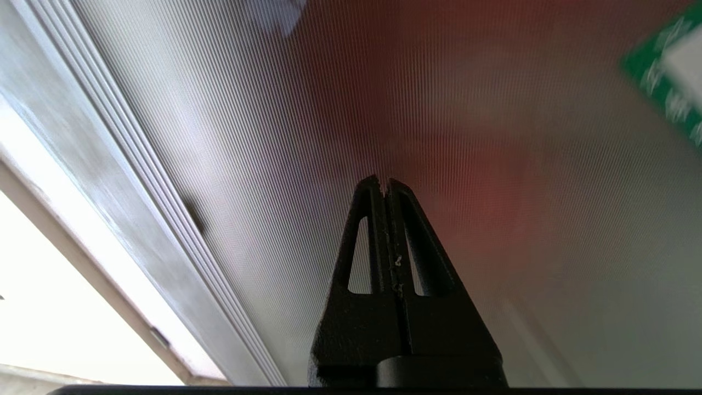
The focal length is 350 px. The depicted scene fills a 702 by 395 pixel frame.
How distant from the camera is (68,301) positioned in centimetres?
94.8

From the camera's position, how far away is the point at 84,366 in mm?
1241

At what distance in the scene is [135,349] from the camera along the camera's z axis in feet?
3.443

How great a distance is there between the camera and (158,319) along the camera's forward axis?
970mm

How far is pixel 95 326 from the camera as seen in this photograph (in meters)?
1.007

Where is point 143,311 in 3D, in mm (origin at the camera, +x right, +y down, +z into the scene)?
(-557, 315, 954)

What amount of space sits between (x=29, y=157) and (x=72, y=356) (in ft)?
2.961

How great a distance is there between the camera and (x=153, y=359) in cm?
106.9

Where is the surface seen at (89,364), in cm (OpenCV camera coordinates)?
(-90.1, 58.6, 122.1)

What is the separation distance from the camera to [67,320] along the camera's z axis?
3.376ft

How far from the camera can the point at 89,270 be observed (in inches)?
33.55

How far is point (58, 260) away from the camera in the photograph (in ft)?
2.694

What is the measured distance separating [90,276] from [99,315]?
17.3 centimetres

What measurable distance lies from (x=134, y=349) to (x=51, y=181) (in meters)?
0.601

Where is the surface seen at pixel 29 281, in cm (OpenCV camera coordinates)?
(-83.4, 22.7, 92.3)
